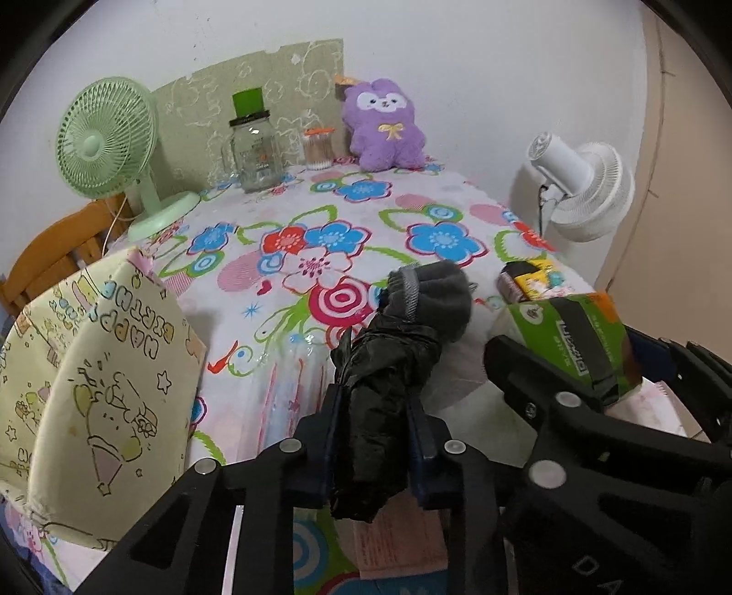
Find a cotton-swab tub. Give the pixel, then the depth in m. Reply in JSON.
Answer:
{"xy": [318, 147], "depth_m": 0.445}

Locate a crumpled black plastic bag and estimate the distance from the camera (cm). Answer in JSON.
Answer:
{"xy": [380, 394], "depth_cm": 10.1}

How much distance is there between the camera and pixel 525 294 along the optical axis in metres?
0.176

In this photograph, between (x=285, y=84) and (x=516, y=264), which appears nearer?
(x=516, y=264)

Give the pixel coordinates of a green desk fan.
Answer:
(110, 147)

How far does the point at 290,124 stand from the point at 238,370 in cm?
53.2

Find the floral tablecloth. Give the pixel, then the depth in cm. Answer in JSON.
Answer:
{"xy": [320, 238], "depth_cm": 28.3}

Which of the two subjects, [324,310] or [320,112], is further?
[320,112]

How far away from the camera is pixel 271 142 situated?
1.254 feet

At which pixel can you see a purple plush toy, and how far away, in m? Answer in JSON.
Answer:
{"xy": [384, 124], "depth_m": 0.398}

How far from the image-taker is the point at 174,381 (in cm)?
13.4

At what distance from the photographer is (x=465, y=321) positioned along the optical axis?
0.519 ft

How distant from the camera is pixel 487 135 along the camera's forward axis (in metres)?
0.541

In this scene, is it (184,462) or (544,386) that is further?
(184,462)

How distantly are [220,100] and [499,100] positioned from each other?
0.633m

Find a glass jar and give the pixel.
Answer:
(254, 151)

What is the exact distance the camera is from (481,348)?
0.574ft

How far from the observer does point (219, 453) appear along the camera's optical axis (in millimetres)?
134

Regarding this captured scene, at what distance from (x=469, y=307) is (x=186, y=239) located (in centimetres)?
37.8

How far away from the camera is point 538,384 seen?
75 mm

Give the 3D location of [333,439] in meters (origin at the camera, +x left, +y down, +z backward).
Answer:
(0.011, 0.038, -0.083)

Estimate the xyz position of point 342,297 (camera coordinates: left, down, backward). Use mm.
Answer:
(20, -17, -217)

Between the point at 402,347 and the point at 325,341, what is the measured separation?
79 millimetres
